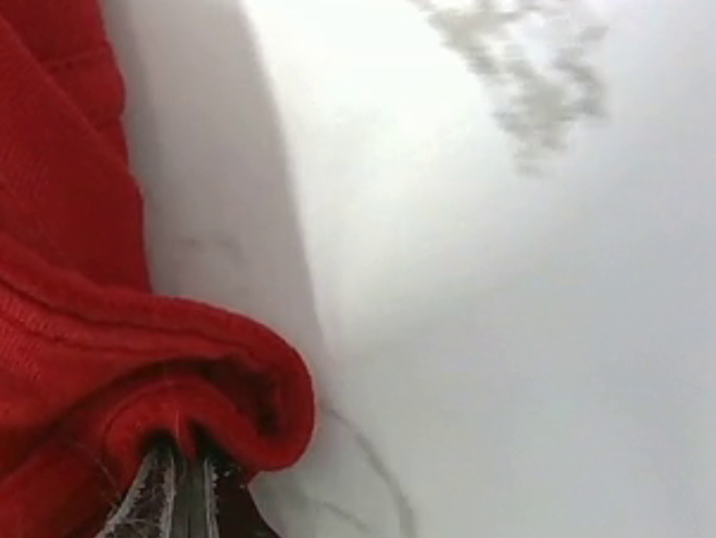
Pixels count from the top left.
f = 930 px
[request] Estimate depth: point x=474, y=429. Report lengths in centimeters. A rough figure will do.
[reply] 13 centimeters
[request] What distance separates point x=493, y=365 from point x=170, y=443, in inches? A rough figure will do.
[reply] 2 inches
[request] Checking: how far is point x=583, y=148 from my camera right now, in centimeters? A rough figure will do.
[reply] 12 centimeters
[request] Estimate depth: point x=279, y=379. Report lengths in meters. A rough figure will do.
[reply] 0.14 meters
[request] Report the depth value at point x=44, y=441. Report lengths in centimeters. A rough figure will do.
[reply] 14 centimeters
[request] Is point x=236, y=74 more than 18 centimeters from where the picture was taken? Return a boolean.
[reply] false
